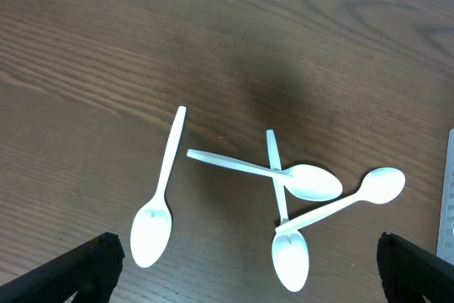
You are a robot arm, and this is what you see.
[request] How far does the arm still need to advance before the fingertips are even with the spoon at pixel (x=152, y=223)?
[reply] 14 cm
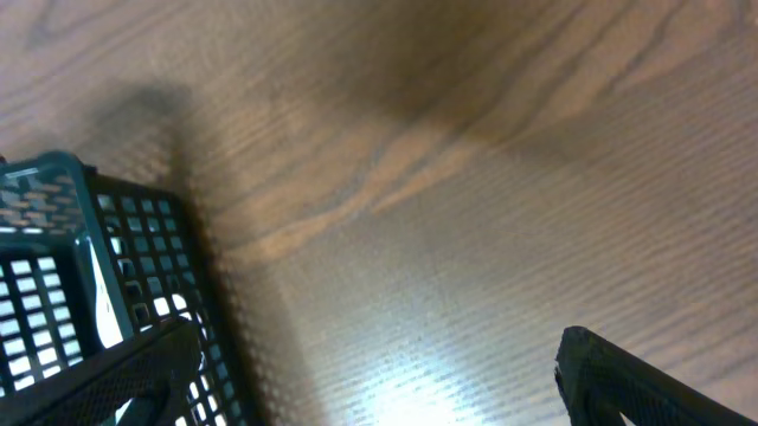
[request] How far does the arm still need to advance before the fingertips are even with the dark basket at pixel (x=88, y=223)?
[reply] 9 cm
